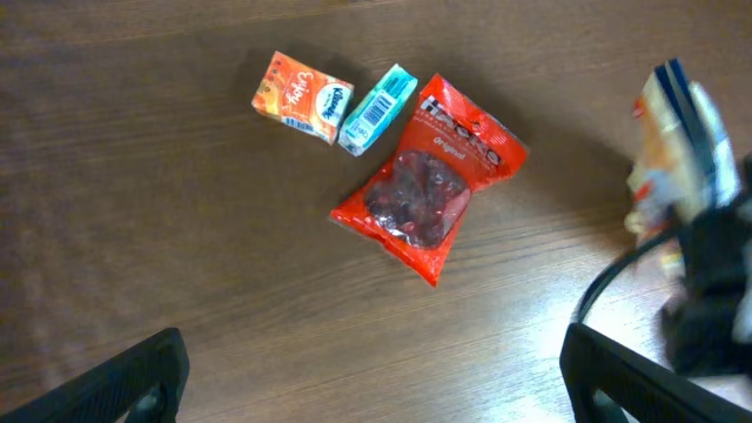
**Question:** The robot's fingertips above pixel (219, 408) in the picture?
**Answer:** Yes.

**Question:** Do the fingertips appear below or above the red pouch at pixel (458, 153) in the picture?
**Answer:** In the picture, the fingertips are below the red pouch at pixel (458, 153).

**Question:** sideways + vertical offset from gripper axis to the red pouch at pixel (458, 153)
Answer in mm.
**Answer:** Move 73mm to the right and 30mm down.

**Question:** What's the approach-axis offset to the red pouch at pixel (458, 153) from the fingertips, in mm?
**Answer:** Approx. 257mm.

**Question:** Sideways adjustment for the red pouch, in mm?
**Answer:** About 73mm to the right.

